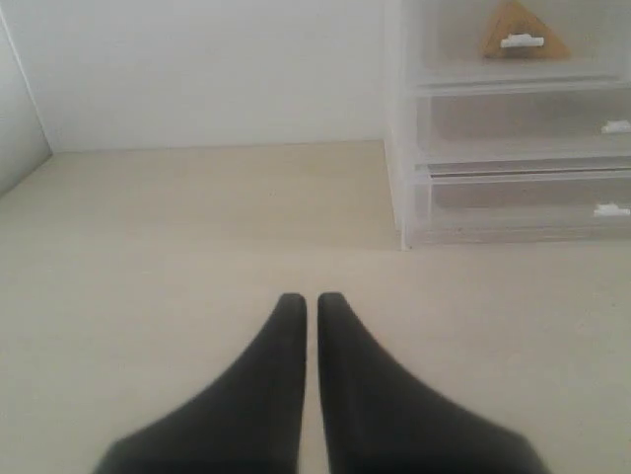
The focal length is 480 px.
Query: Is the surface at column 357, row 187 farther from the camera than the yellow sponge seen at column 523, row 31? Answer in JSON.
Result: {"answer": true}
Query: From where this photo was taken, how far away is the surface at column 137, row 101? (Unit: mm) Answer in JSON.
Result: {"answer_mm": 667}
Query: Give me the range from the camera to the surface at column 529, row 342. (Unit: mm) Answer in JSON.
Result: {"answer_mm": 351}
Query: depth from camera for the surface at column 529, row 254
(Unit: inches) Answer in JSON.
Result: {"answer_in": 17.2}
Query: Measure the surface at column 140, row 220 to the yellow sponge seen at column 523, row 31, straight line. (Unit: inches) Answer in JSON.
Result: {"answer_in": 16.1}
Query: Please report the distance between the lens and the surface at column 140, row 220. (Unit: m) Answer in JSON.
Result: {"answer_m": 0.529}
